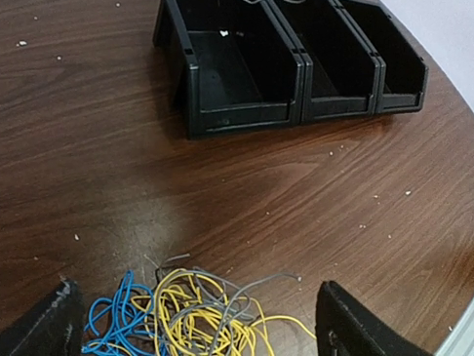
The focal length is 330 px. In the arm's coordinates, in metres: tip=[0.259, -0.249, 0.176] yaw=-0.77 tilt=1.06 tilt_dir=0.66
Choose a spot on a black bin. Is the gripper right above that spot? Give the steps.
Black bin: at (237, 67)
Going straight down, the gripper lands at: (156, 318)
Gap right in the picture ≈ 0.085 m
Gap up in the picture ≈ 0.280 m
Picture right, in the arm's axes = (cos(yaw), sin(yaw)) = (cos(-0.77), sin(-0.77)) = (0.718, -0.696)
Picture up, in the arm's axes = (-sin(yaw), cos(yaw)) = (0.696, 0.718)
Move = gap right × picture right + gap up × picture up = 0.085 × (0.718, -0.696) + 0.280 × (0.696, 0.718) = (0.256, 0.142) m
Goal = tip + move = (0.259, -0.249) + (0.256, 0.142) = (0.515, -0.107) m
Distance to move = √(0.256² + 0.142²) = 0.293 m
Lined up (within 0.02 m)? 0.293 ≥ 0.02, so no
